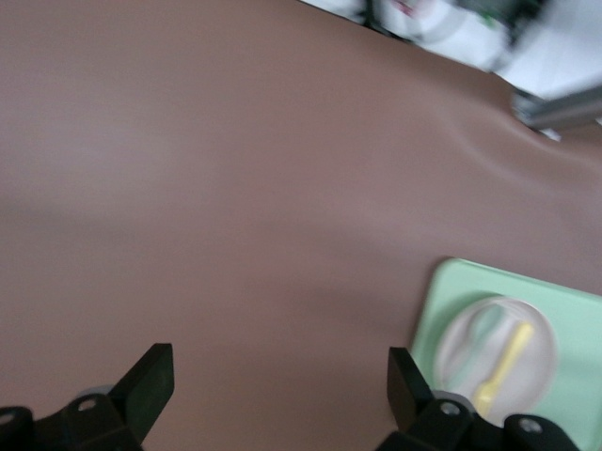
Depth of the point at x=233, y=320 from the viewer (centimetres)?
48.4 cm, roughly.
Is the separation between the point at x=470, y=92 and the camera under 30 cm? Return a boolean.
false
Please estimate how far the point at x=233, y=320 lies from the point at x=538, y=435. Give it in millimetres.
It comes to 426 mm.
